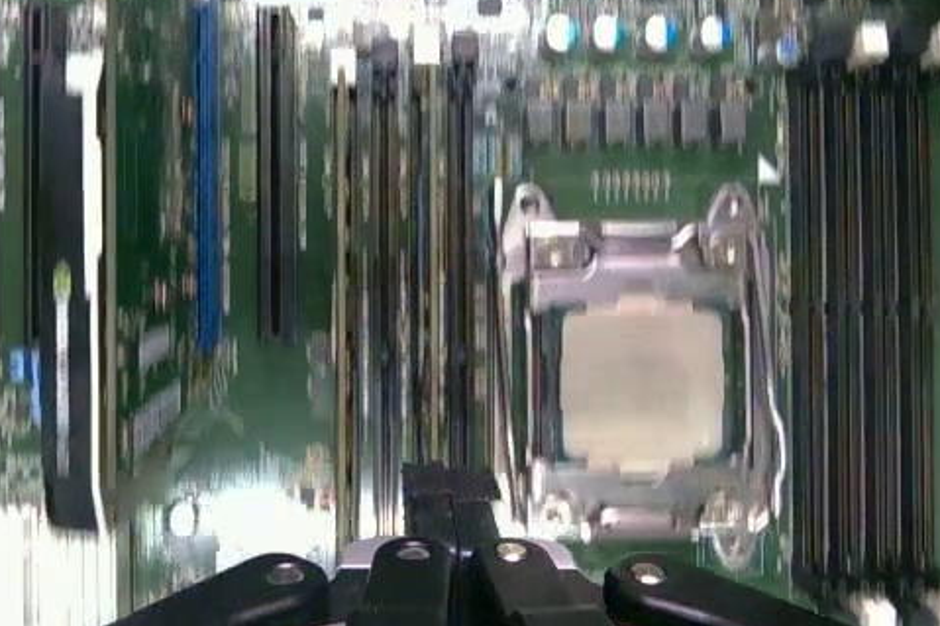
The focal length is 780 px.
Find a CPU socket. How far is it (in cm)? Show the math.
Position in the image: (638, 322)
Edges: (631, 221), (657, 538)
Apparent span = sqrt((657 - 631)^2 + (538 - 221)^2) = 318 px
True span ≈ 8.5 cm
Depth = focal length * true span / apparent span = 780 * 8.5 / 318 = 20.8 cm
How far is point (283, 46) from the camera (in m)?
0.206
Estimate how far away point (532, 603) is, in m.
0.097
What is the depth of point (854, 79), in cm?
20.7
